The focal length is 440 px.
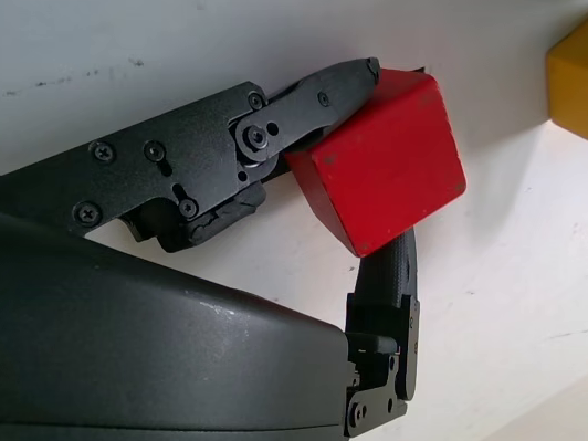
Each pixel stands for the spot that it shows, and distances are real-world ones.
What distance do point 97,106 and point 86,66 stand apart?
1.2 centimetres

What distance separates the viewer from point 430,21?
0.17 m

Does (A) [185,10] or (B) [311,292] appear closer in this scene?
(A) [185,10]

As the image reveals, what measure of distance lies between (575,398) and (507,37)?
78.0cm

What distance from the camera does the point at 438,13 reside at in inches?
6.66

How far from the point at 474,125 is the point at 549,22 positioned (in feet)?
0.18

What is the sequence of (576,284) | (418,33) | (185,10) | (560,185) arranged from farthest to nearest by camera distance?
(576,284) > (560,185) > (418,33) > (185,10)

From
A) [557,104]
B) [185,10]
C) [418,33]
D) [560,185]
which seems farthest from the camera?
[560,185]

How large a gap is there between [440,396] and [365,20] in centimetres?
38.9

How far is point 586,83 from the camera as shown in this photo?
19.1cm

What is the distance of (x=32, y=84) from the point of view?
125mm

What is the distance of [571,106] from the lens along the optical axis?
0.689 feet

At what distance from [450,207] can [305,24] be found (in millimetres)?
145

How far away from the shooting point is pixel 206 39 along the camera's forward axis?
0.452 feet

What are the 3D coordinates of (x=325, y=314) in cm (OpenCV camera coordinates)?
(1.8, 5.3, 24.6)

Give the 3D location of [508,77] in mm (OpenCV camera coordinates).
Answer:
(105, -69, 206)

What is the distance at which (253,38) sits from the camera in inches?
5.67

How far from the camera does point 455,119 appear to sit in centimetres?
20.8

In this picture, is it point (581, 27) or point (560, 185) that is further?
point (560, 185)

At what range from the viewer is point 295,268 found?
0.21 metres

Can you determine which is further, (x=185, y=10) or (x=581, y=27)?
(x=581, y=27)

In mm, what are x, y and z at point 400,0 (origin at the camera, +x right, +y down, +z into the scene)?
(40, -82, 159)

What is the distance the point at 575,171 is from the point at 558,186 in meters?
0.01
